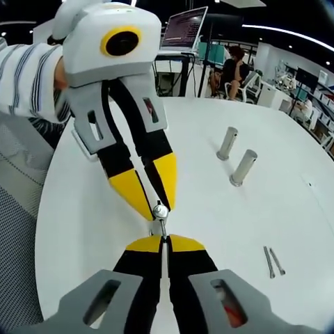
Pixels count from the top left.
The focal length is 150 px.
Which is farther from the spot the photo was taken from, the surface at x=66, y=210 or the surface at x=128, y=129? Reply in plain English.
It's the surface at x=128, y=129.
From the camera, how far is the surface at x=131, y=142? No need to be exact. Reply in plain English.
Looks like 286 millimetres.
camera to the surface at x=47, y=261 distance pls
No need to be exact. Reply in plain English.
It's about 109 millimetres away.
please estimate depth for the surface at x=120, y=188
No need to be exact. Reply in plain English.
About 103 millimetres.
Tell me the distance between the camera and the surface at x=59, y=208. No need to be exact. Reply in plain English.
Roughly 167 millimetres from the viewpoint.
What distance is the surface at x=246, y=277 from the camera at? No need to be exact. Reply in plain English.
It's about 126 millimetres away.
